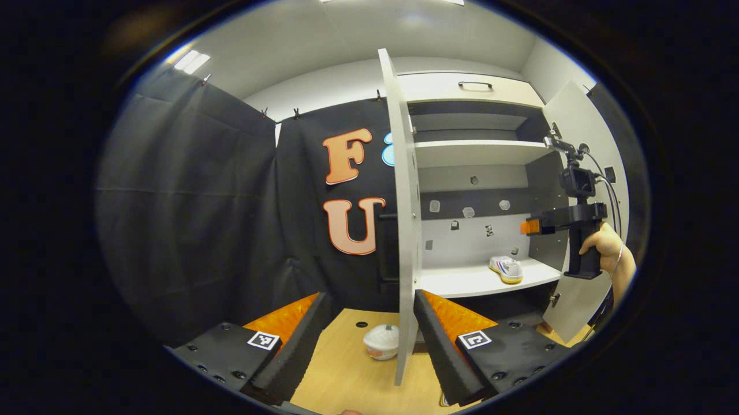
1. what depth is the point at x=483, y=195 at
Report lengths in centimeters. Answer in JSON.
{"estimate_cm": 57.5}
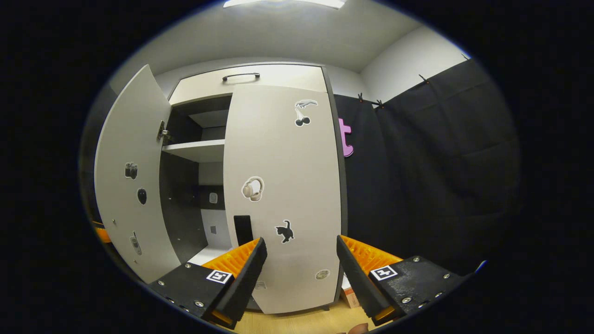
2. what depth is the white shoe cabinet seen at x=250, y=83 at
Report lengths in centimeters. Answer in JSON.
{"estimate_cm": 35.5}
